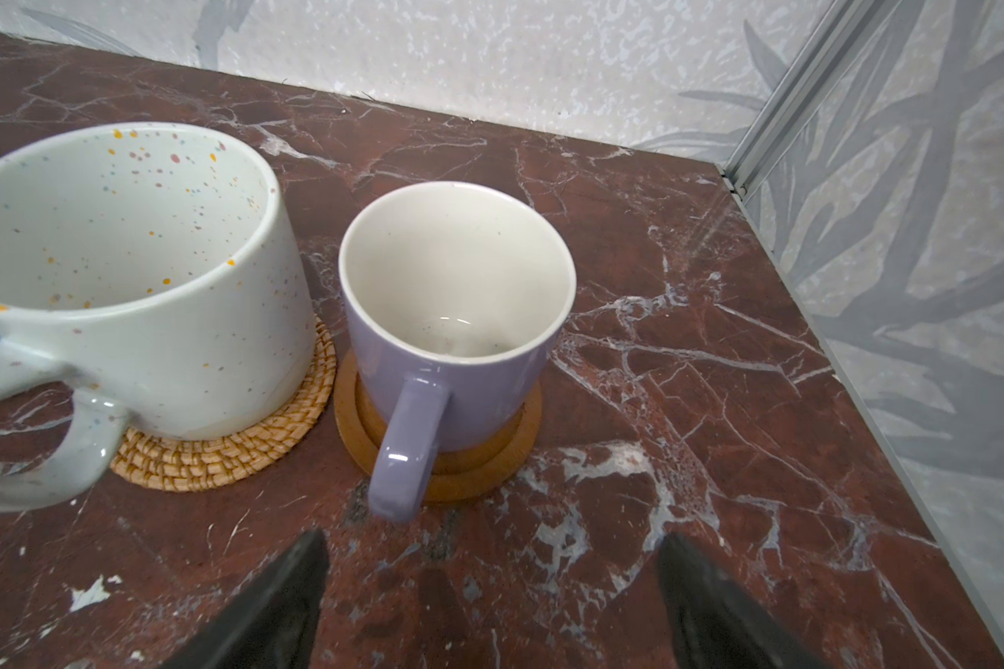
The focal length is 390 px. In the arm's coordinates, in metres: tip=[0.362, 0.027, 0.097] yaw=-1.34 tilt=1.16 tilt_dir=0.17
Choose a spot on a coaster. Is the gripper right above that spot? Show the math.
Coaster: pixel (166, 464)
Where the gripper would land: (450, 600)
Error right in the picture: about -0.128 m
Error up in the picture: about 0.045 m
Picture right, in the arm's axes = (cos(yaw), sin(yaw)) = (cos(-1.34), sin(-1.34)) = (0.229, -0.973)
Picture up, in the arm's axes = (-sin(yaw), cos(yaw)) = (0.973, 0.229)
Move = error right * picture right + error up * picture up = -0.128 * (0.229, -0.973) + 0.045 * (0.973, 0.229) = (0.014, 0.135) m
Goal = tip + move = (0.362, 0.027) + (0.014, 0.135) = (0.376, 0.162) m
Distance to move = sqrt(0.014^2 + 0.135^2) = 0.136 m
Lined up (within 0.02 m)? 0.136 >= 0.02, so no
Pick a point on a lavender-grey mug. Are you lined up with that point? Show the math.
Lavender-grey mug: pixel (457, 263)
Where the gripper would land: (450, 600)
Error right in the picture: about -0.009 m
Error up in the picture: about 0.123 m
Picture right, in the arm's axes = (cos(yaw), sin(yaw)) = (cos(-1.34), sin(-1.34)) = (0.229, -0.973)
Picture up, in the arm's axes = (-sin(yaw), cos(yaw)) = (0.973, 0.229)
Move = error right * picture right + error up * picture up = -0.009 * (0.229, -0.973) + 0.123 * (0.973, 0.229) = (0.118, 0.037) m
Goal = tip + move = (0.362, 0.027) + (0.118, 0.037) = (0.480, 0.064) m
Distance to move = sqrt(0.118^2 + 0.037^2) = 0.124 m
Lined up (within 0.02 m)? 0.124 >= 0.02, so no
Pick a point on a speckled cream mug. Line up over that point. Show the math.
Speckled cream mug: pixel (128, 266)
Where the gripper would land: (450, 600)
Error right in the picture: about -0.152 m
Error up in the picture: about 0.108 m
Picture right, in the arm's axes = (cos(yaw), sin(yaw)) = (cos(-1.34), sin(-1.34)) = (0.229, -0.973)
Picture up, in the arm's axes = (-sin(yaw), cos(yaw)) = (0.973, 0.229)
Move = error right * picture right + error up * picture up = -0.152 * (0.229, -0.973) + 0.108 * (0.973, 0.229) = (0.070, 0.173) m
Goal = tip + move = (0.362, 0.027) + (0.070, 0.173) = (0.432, 0.200) m
Distance to move = sqrt(0.070^2 + 0.173^2) = 0.187 m
Lined up to begin with (within 0.02 m)? 0.187 >= 0.02, so no
